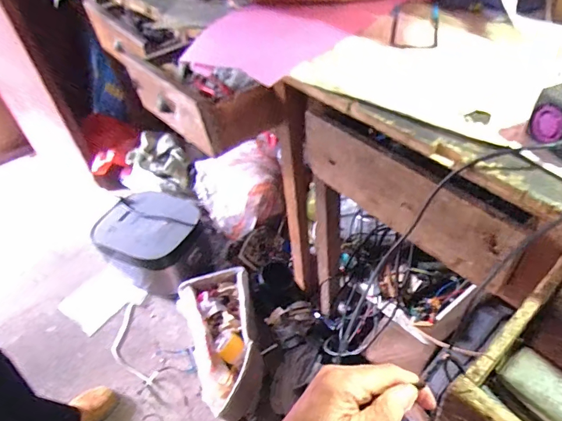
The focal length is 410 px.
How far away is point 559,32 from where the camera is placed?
60.1cm

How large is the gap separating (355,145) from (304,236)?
468 mm

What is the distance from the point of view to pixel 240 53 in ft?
2.34

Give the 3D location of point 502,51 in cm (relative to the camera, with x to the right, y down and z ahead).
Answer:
(34.8, -24.8, 62.5)

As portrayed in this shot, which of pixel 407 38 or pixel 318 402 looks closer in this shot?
pixel 318 402

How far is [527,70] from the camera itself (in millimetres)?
586

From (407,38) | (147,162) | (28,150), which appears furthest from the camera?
(28,150)

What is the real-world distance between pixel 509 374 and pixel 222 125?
0.61m

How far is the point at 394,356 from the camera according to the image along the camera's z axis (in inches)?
36.20

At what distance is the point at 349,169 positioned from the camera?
0.69 meters

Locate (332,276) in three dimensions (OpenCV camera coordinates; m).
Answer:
(0.138, 0.174, 1.050)

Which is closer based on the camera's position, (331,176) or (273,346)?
(331,176)

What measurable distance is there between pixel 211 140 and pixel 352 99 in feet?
1.05

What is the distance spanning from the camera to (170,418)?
104.3cm

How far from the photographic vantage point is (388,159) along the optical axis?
23.67 inches

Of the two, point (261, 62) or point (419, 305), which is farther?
point (419, 305)

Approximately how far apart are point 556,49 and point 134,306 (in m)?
1.25

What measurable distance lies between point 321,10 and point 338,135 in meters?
0.28

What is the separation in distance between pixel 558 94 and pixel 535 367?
0.30 metres

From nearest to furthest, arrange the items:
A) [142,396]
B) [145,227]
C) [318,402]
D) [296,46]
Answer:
[318,402] → [296,46] → [142,396] → [145,227]

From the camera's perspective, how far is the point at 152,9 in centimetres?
96.1

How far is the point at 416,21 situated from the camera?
70.8 cm

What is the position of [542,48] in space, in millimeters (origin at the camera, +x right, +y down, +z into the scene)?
(400, -248, 605)
